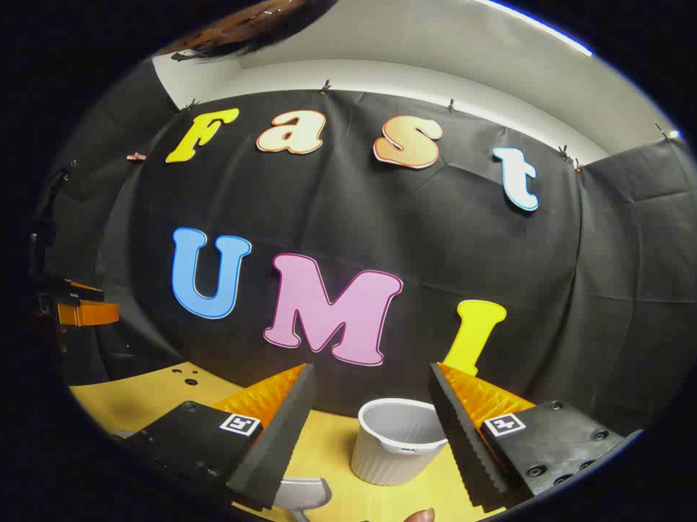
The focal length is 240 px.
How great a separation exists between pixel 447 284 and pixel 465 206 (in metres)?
0.262

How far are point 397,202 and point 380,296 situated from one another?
0.296 metres

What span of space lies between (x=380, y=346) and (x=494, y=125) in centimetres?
94.8

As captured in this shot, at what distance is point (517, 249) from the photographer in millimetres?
570

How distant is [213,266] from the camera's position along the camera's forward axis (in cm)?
61.1

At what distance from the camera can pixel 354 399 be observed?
0.643m

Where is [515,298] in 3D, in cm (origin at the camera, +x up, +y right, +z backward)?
(-12.9, 51.1, -57.1)

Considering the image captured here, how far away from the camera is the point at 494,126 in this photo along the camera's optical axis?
57.9cm

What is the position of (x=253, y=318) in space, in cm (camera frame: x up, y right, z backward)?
(-19.1, -28.6, -63.3)

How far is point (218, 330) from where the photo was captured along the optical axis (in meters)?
0.629

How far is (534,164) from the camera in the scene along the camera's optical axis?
21.99 inches

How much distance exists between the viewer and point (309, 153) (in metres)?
0.627

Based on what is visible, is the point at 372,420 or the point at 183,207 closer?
the point at 372,420

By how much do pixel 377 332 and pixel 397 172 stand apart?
518 mm

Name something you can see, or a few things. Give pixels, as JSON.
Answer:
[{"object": "bin", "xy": [398, 449]}, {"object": "desktop", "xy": [137, 399]}]

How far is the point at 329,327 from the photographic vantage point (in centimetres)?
63.6

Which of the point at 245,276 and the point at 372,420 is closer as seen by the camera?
the point at 372,420
